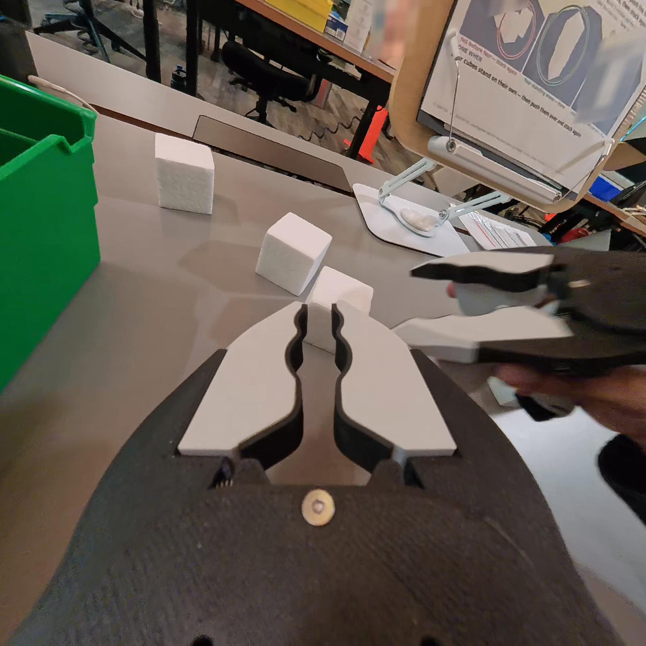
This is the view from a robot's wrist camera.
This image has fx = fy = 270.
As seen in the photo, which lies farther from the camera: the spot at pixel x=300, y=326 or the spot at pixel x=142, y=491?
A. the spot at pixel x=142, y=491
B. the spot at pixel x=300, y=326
B.

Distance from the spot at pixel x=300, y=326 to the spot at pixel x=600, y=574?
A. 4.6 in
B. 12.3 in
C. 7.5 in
B.

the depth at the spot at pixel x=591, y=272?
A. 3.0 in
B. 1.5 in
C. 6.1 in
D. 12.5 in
C.

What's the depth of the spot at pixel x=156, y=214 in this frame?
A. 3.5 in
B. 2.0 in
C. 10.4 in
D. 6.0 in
C.

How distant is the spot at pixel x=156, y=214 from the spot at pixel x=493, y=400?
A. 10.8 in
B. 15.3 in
B.

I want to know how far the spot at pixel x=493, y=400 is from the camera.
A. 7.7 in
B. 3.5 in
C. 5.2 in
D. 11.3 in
D.

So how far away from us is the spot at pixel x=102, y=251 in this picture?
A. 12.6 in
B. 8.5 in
B.

